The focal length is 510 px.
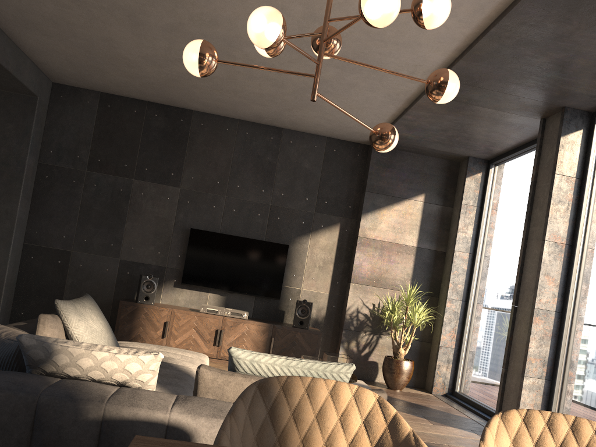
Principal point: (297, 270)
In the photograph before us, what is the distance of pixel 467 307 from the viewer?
6.38m

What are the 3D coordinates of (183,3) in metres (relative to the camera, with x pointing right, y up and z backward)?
(-0.88, 2.05, -3.95)

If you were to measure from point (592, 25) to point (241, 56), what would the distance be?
9.31ft

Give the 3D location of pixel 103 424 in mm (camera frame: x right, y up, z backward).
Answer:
(-641, -507, -1691)

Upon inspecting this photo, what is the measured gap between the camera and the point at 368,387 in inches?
169

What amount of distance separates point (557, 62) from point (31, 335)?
3.91 m

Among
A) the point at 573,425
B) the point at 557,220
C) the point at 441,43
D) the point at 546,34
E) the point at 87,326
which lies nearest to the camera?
the point at 573,425

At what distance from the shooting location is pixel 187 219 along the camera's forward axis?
6.56m

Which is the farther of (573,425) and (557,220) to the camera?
(557,220)

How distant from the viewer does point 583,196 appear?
4.49 m

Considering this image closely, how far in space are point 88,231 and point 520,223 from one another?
510 centimetres

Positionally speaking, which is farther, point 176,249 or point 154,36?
point 176,249

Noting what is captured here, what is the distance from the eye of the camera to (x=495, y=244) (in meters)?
6.02

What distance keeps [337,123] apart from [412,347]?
299 cm

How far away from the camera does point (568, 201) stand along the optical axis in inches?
179

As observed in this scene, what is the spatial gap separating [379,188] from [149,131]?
3.02m

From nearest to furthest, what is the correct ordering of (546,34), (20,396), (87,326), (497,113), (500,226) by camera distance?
(20,396), (87,326), (546,34), (497,113), (500,226)

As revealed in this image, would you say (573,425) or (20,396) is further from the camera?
(20,396)

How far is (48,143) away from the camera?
6.38 metres

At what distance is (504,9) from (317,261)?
3.91m

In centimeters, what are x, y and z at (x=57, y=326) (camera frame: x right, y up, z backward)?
(-131, -31, -280)

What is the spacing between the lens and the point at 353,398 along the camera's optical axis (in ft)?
4.39

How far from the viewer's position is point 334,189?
6778mm
